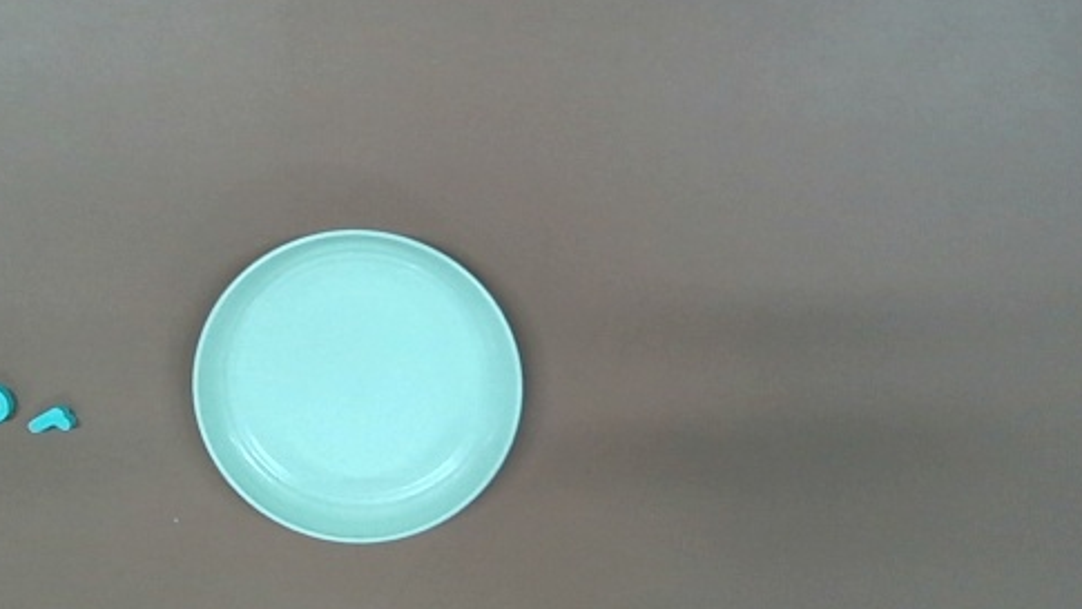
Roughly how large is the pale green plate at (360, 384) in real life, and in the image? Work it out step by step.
True size ≈ 19.9 cm
Opposite edges: (192, 387), (523, 387)
Apparent size = 523 − 192 = 331 px
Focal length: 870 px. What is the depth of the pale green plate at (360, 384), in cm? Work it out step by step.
Distance from the camera = focal length × true size ÷ apparent size = 870 × 19.9 ÷ 331 = 52.3 cm
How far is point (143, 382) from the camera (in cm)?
54.3
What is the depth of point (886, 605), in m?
0.582
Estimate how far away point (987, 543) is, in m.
0.572
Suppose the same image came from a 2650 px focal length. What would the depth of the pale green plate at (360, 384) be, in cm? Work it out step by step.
Distance from the camera = focal length × true size ÷ apparent size = 2650 × 19.9 ÷ 331 = 159.3 cm
